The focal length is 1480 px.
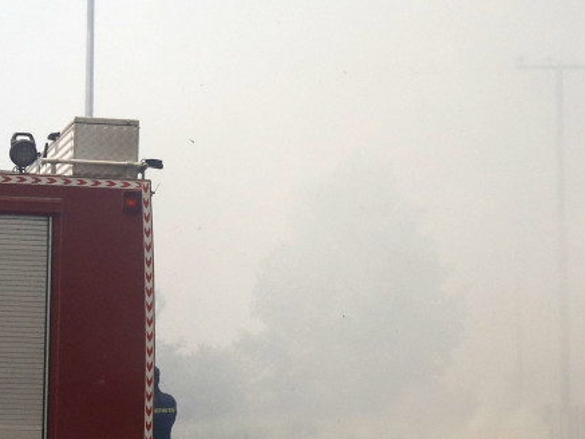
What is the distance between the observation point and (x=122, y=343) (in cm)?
1115

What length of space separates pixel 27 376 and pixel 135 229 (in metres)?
1.30

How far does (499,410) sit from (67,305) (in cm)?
6366

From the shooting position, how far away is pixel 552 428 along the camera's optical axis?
209ft

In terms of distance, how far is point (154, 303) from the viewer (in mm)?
11255

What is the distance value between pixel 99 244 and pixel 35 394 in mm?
1161

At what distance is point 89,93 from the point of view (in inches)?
1042

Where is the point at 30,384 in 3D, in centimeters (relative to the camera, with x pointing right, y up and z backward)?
(-186, -118, -1105)

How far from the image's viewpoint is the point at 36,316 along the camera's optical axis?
36.5 feet

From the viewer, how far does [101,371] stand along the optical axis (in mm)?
11126

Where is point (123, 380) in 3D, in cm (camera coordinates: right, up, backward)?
(-121, -117, -1114)

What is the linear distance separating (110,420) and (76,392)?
0.32 m

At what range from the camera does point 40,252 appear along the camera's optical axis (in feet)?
36.6

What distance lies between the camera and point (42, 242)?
11177 millimetres

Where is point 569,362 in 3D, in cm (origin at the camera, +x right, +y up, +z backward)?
(1183, -614, -6281)

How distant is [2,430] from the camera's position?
433 inches
